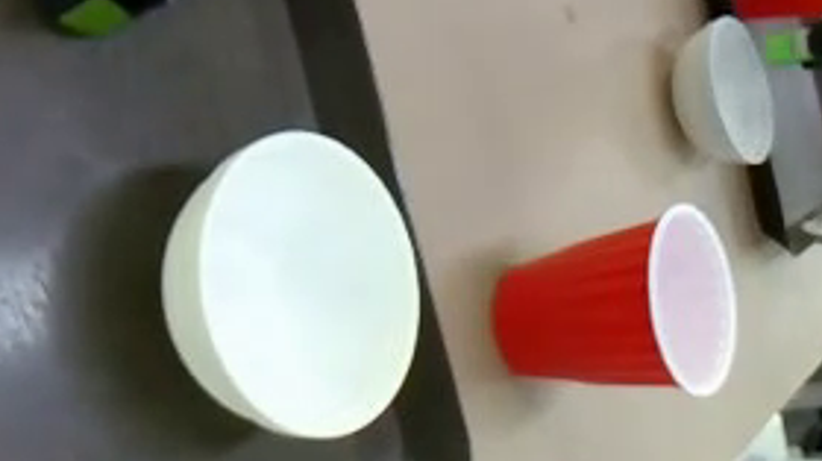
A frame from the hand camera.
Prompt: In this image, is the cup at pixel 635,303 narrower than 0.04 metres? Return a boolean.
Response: False

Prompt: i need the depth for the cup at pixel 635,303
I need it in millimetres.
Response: 506 millimetres

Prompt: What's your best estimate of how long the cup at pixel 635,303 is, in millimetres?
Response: 132 millimetres

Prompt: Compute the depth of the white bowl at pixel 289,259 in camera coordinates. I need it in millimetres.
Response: 379 millimetres

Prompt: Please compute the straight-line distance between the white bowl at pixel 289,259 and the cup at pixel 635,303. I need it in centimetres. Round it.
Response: 19 centimetres

